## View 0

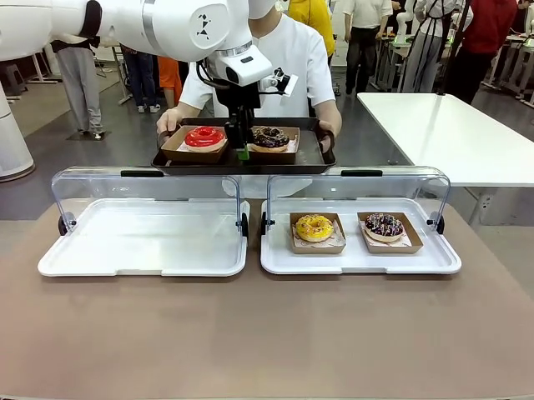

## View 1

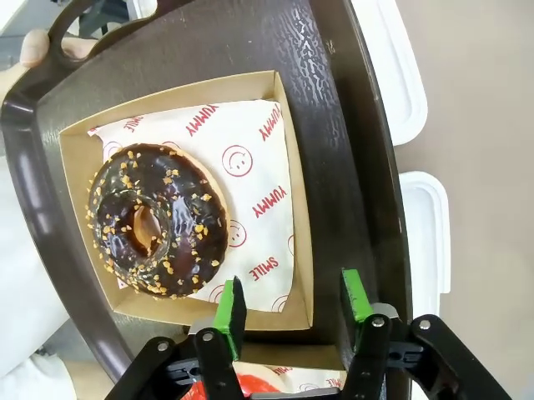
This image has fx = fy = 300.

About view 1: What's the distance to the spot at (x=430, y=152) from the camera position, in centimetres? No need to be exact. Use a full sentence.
The camera sees the spot at (x=430, y=152) at a depth of 34 cm.
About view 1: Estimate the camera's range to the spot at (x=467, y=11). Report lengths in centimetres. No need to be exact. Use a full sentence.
The z-distance from the camera to the spot at (x=467, y=11) is 27 cm.
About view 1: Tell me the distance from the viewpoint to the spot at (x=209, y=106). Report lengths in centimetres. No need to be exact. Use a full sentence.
Relative to the camera, the spot at (x=209, y=106) sits at a depth of 15 cm.
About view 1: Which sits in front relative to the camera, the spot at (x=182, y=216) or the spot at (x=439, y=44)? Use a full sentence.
In the depth comparison of the spot at (x=182, y=216) and the spot at (x=439, y=44), the closer one is the spot at (x=182, y=216).
